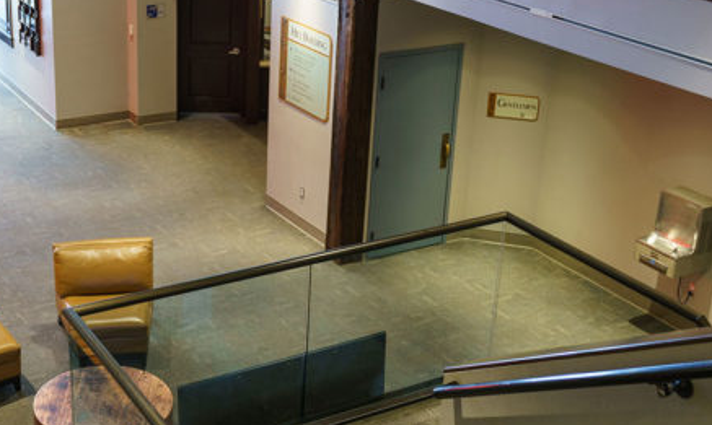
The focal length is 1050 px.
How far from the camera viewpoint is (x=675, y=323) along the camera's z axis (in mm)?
7768

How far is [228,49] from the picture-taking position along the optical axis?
1422 centimetres

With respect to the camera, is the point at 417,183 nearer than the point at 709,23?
No

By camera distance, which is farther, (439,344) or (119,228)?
(119,228)

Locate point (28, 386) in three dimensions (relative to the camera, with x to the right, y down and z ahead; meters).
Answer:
(-2.70, 1.44, 8.52)

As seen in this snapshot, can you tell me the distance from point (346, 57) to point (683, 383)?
21.0 ft

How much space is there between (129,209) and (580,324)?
5.09 m

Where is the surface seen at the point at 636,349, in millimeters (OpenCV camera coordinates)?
(1071, 522, 4252)

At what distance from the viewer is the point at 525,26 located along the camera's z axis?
8060 millimetres

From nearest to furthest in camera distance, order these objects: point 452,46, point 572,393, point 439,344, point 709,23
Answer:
point 572,393
point 709,23
point 439,344
point 452,46

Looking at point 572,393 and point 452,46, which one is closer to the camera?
point 572,393

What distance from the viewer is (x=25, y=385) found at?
8.54 meters

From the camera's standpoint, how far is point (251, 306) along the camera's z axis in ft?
29.7

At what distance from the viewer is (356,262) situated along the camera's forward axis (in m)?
9.97

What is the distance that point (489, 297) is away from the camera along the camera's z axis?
28.1 ft

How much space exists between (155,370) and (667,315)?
3806mm

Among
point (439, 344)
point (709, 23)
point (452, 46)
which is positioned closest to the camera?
point (709, 23)

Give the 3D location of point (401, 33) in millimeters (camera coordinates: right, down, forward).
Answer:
(430, -1726, 10077)

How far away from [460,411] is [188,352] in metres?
3.16

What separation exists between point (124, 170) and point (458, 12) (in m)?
5.47

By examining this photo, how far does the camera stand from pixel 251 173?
12.7 m

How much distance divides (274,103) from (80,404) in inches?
243

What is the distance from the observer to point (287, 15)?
1081 centimetres
